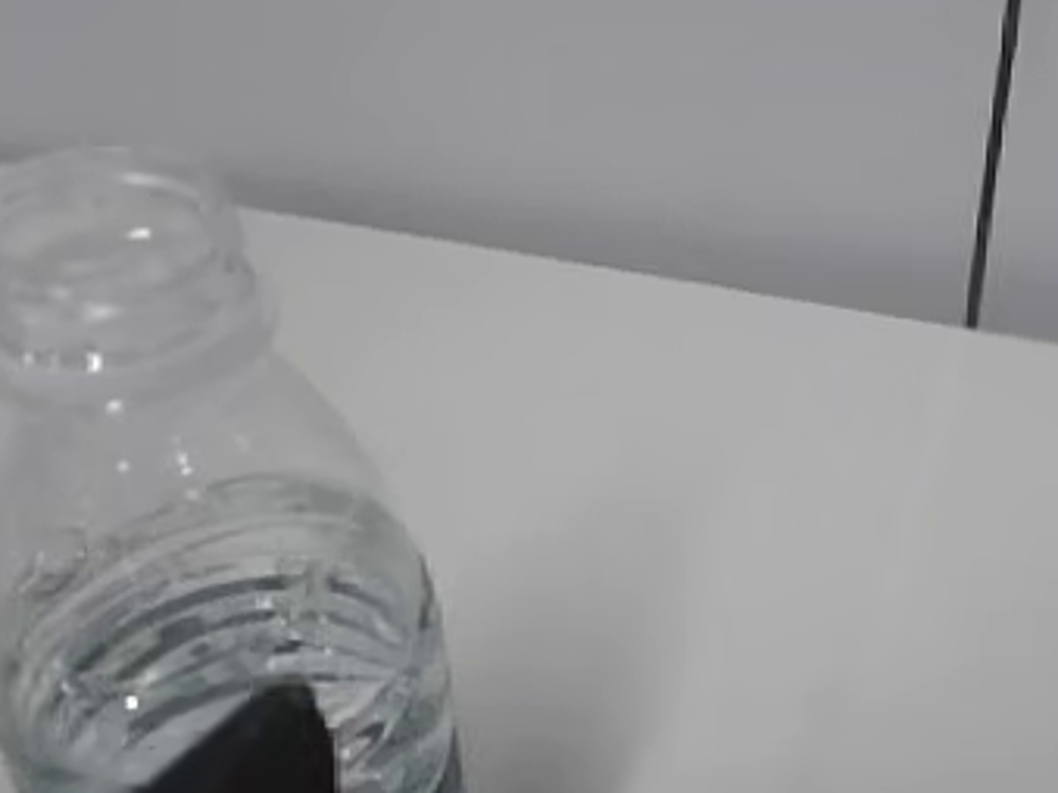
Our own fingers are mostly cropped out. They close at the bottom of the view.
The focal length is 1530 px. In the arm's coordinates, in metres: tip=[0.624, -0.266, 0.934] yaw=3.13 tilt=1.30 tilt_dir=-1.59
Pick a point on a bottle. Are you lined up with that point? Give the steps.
Bottle: pixel (188, 547)
Where the gripper would land, going straight down: below the image
Offset right in the image: about -0.069 m
Offset up in the image: about 0.069 m
Image right, in the arm's axes = (cos(yaw), sin(yaw)) = (cos(3.13), sin(3.13)) = (-1.000, 0.012)
Image up, in the arm's axes = (-sin(yaw), cos(yaw)) = (-0.012, -1.000)
Move = offset right * image right + offset up * image up = -0.069 * (-1.000, 0.012) + 0.069 * (-0.012, -1.000) = (0.068, -0.070) m
New position = tip + move = (0.624, -0.266) + (0.068, -0.070) = (0.692, -0.336) m
Length of the move = sqrt(0.068^2 + (-0.070)^2) = 0.098 m
Lined up (within 0.02 m)? 0.098 >= 0.02, so no
